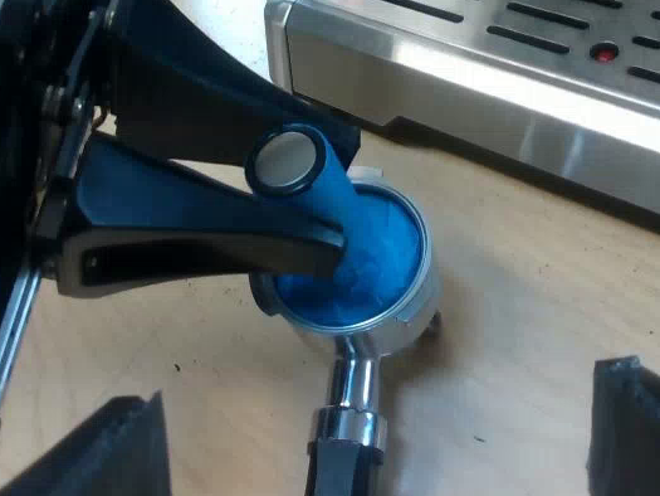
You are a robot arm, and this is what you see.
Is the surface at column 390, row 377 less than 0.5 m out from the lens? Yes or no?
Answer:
Yes
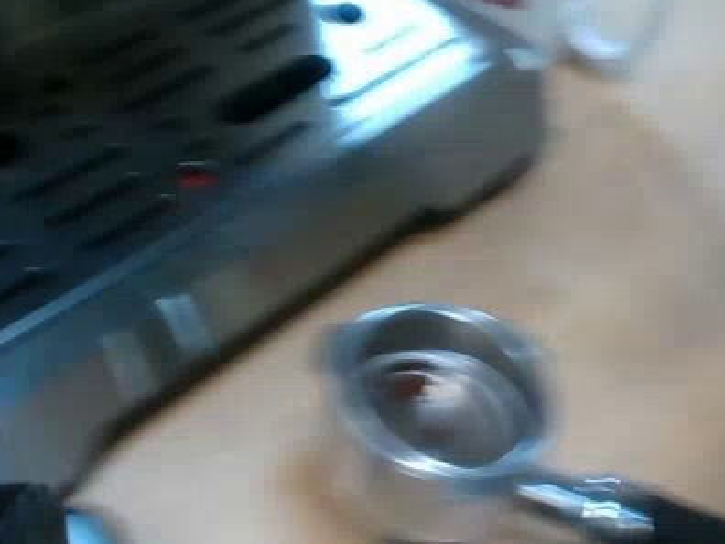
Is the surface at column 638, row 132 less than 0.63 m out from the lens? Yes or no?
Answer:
Yes
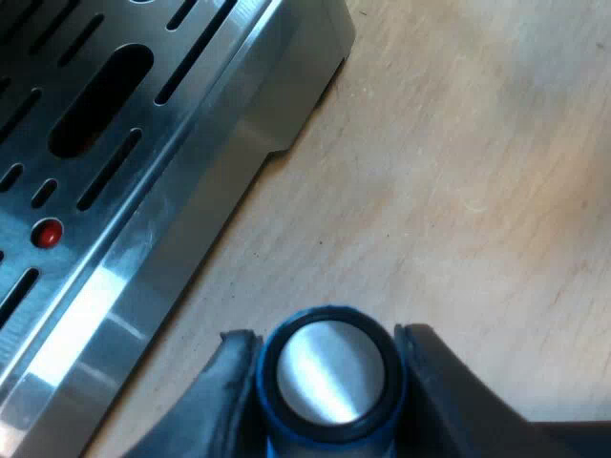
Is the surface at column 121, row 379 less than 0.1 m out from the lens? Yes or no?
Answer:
No
